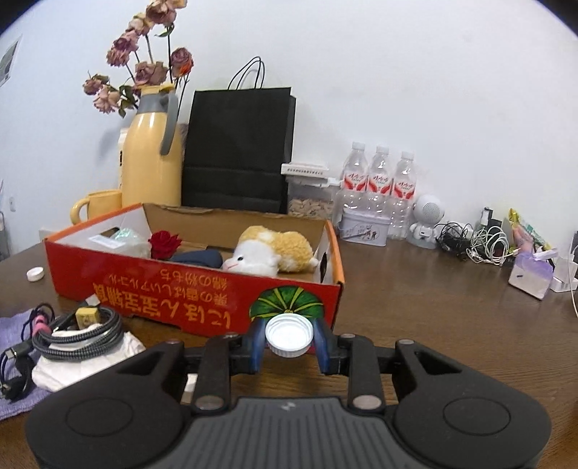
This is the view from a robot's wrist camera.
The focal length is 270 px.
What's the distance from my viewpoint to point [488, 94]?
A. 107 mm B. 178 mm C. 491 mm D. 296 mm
C.
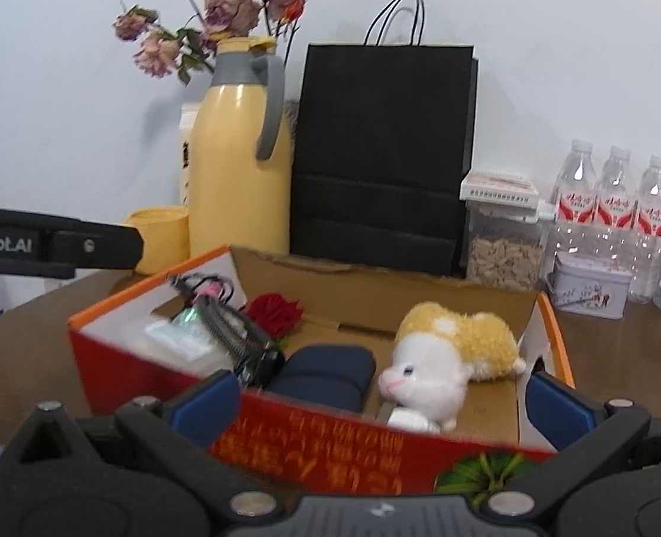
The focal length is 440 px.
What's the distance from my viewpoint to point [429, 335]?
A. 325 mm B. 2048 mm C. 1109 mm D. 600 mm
A.
